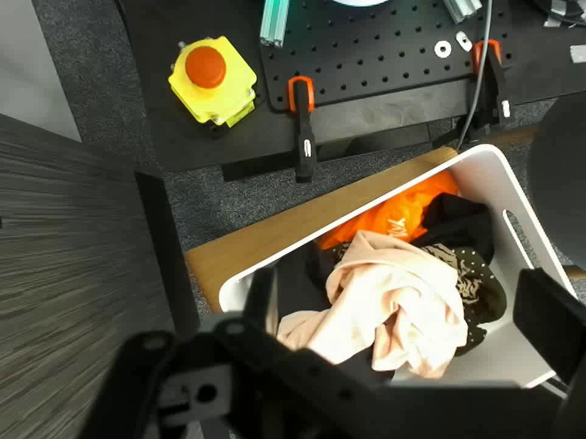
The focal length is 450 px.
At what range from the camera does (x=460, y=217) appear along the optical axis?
0.593 m

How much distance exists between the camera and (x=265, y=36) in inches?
20.05

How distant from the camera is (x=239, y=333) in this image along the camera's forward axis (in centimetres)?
11.2

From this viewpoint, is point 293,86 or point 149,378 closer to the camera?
point 149,378

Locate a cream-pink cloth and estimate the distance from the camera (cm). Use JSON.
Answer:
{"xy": [403, 305], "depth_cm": 51.5}

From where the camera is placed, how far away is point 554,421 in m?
0.080

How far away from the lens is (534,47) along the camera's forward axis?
528 millimetres

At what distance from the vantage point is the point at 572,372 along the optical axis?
0.401 ft

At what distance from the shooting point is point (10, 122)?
0.606m

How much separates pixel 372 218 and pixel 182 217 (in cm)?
82.4

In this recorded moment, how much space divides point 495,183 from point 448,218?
8.3cm

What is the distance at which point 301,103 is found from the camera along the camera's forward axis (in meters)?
0.513

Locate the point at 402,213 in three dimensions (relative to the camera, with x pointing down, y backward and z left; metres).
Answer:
(-0.009, -0.614, -0.152)

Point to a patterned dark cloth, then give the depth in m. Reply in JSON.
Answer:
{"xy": [477, 287], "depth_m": 0.605}

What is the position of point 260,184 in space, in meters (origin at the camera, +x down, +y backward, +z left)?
(-0.102, -1.313, 0.094)

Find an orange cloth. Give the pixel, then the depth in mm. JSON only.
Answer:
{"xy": [401, 213], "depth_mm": 614}

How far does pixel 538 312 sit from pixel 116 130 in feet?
4.377

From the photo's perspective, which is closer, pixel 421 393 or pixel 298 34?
pixel 421 393

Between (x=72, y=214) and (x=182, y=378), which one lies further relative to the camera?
(x=72, y=214)

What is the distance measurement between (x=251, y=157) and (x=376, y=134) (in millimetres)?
159

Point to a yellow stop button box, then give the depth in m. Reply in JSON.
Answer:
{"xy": [211, 79], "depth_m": 0.443}
